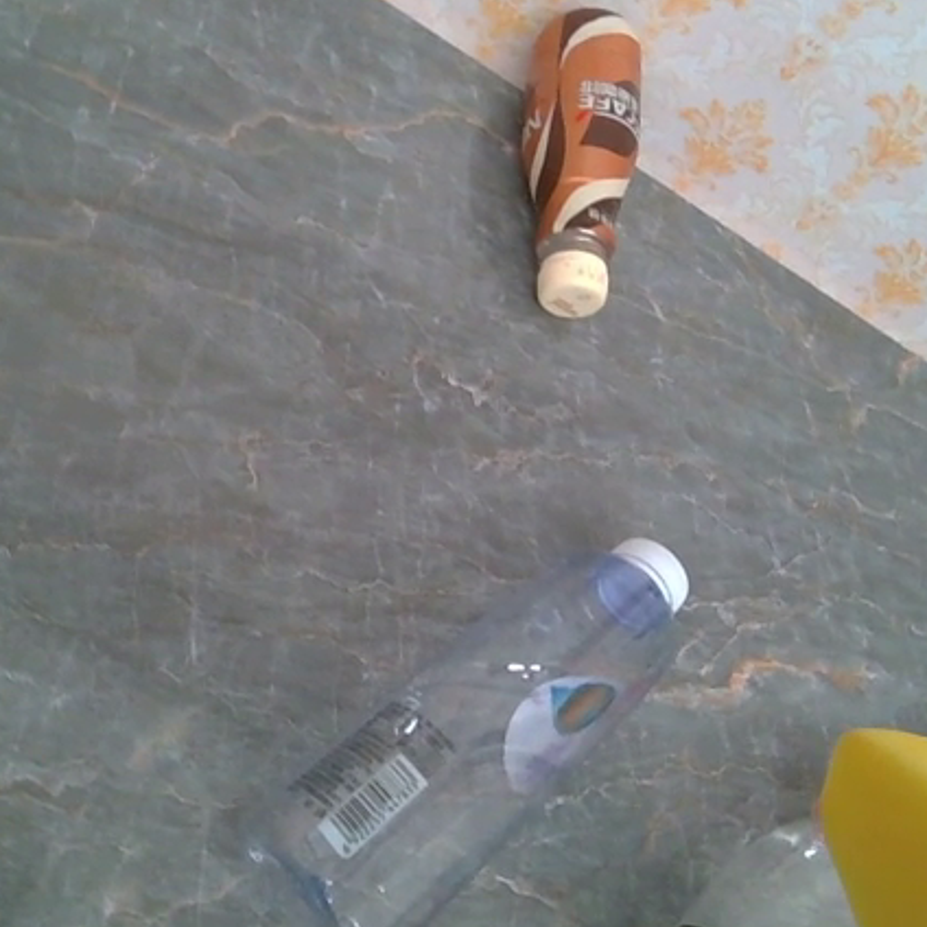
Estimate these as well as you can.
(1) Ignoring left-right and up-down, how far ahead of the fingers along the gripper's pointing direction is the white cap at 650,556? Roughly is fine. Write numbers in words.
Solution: one hundred ninety-nine millimetres
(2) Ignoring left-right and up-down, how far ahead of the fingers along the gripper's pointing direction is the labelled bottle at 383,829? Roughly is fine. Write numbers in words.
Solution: eighty-eight millimetres
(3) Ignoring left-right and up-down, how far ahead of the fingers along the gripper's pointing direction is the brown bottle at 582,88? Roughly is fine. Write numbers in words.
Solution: three hundred eighty-five millimetres
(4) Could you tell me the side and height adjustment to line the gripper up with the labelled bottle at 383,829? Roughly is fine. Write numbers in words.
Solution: left three millimetres and down one hundred fourteen millimetres
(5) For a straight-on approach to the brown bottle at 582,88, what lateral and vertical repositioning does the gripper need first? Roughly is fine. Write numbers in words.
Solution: right eighty-nine millimetres and up forty-nine millimetres
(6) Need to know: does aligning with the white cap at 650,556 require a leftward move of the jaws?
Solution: no
